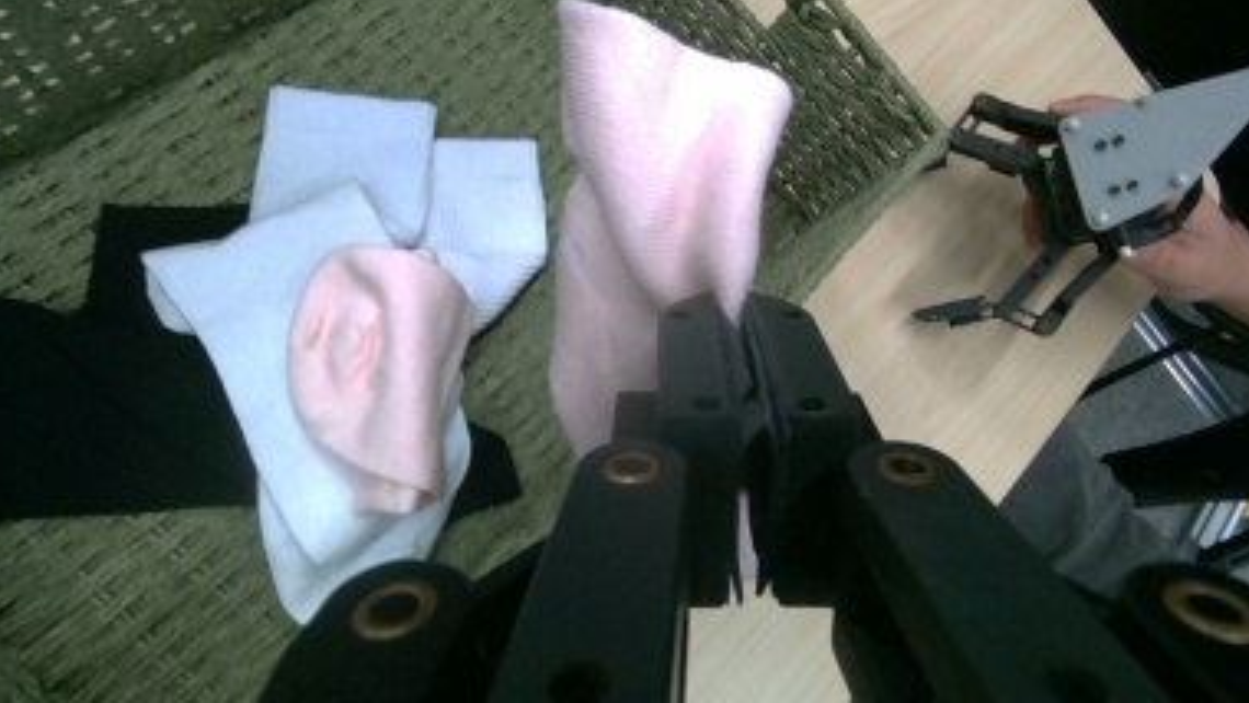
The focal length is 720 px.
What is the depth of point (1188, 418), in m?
1.44
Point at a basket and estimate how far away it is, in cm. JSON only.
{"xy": [119, 606], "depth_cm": 26.3}
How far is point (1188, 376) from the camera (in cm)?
146.1
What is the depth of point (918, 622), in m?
0.06
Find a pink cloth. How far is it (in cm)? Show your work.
Location: (382, 320)
Edge pixels: (358, 470), (394, 250)
Size in pixels = √((394 − 358)² + (470 − 250)²) = 223 px
Physical size ≈ 8.0 cm
Depth = focal length × physical size ÷ size in pixels = 720 × 8.0 ÷ 223 = 25.8 cm
